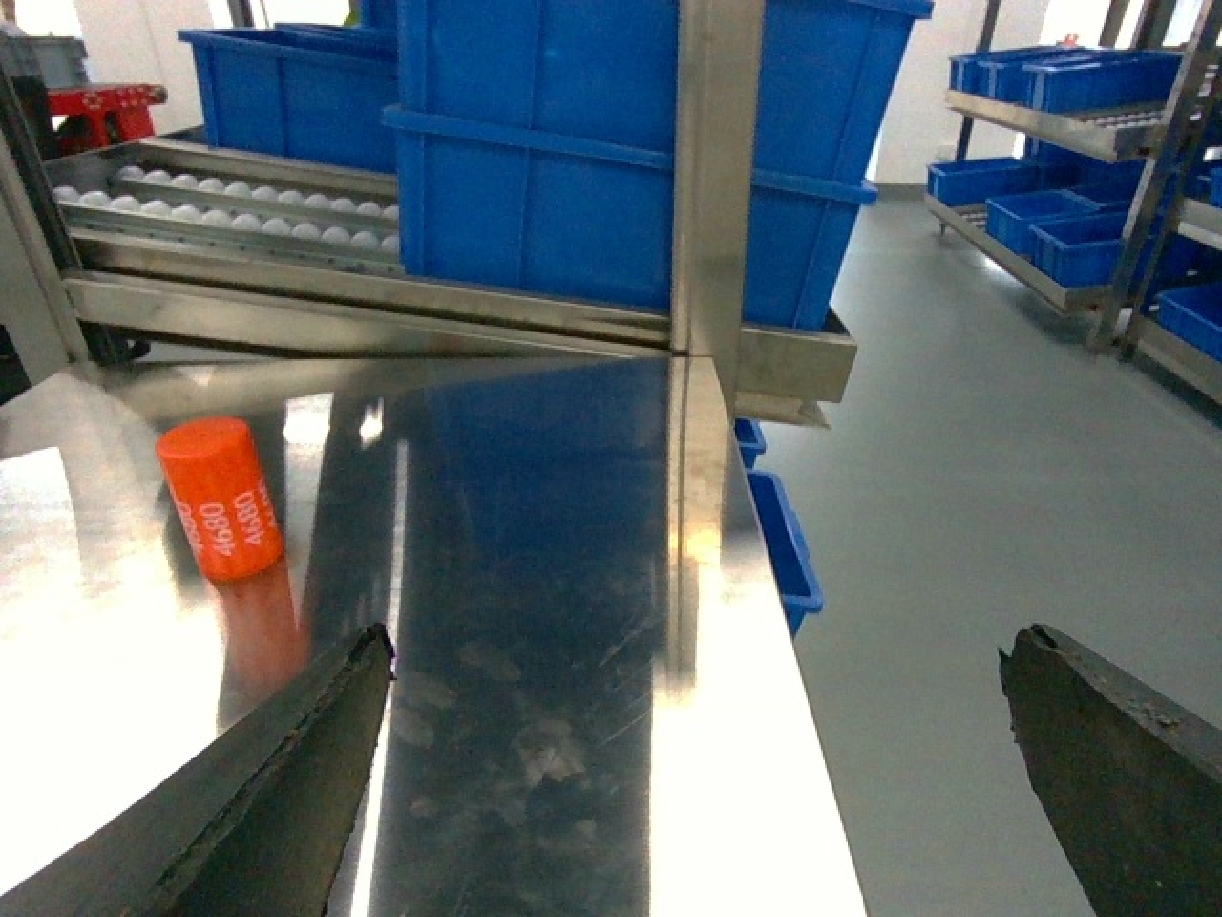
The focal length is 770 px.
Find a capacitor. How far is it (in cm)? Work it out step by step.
Location: (220, 497)
Opposite edges: (196, 418), (249, 577)
Apparent size = √((249 − 196)² + (577 − 418)²) = 168 px
Physical size ≈ 9.5 cm
Depth = focal length × physical size / apparent size = 770 × 9.5 / 168 = 43.5 cm
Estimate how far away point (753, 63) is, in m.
0.604
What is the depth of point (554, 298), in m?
0.774
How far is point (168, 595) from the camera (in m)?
0.426
